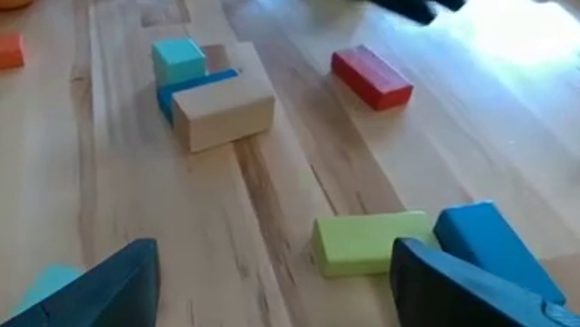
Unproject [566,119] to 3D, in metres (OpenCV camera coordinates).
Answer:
(0.197, -0.031, 0.389)

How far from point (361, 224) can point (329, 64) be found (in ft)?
0.581

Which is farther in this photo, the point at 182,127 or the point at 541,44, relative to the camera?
the point at 541,44

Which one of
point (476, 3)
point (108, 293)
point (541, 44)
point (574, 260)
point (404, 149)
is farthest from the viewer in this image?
point (476, 3)

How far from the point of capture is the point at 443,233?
270 millimetres

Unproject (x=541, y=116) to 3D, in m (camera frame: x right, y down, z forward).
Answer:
(0.180, -0.034, 0.389)

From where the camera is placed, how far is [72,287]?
0.078 m

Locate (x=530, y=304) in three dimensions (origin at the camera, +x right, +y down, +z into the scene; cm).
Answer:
(3.5, 2.0, 7.8)

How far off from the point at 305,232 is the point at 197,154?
88 millimetres

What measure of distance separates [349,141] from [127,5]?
0.832ft

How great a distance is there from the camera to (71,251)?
258 mm

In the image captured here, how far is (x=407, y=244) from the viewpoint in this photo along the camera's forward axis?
0.104 meters

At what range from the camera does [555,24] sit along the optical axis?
0.499 meters

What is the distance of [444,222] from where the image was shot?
10.56 inches

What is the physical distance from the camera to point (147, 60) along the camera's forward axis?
1.295 ft

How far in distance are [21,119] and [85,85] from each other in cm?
5.4

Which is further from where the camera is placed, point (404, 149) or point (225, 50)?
point (225, 50)

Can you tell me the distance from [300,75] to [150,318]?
12.59 inches

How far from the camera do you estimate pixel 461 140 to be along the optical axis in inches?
14.18

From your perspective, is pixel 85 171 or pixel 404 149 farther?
pixel 404 149

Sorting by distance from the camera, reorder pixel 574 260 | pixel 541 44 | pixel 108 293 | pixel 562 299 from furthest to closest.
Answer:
1. pixel 541 44
2. pixel 574 260
3. pixel 562 299
4. pixel 108 293

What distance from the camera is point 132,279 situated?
83 millimetres

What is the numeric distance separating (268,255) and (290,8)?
0.925ft
